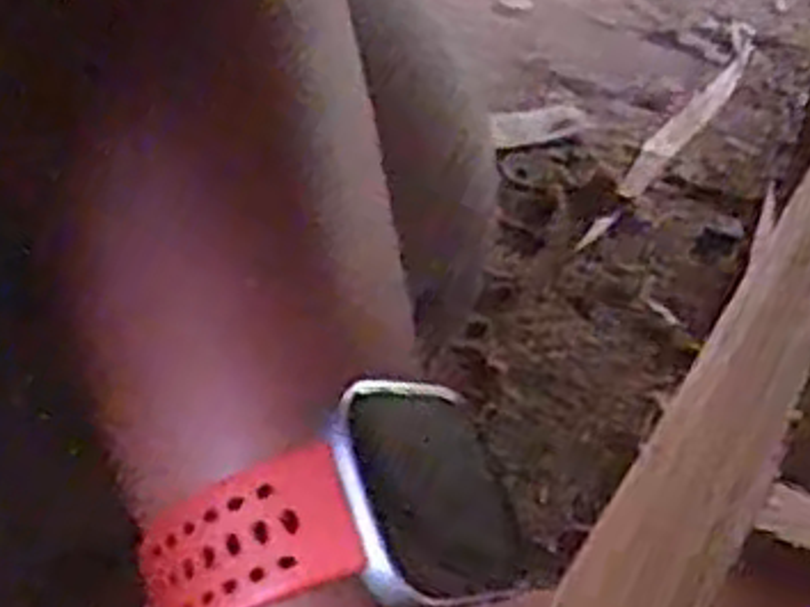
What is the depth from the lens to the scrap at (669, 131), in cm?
109.7
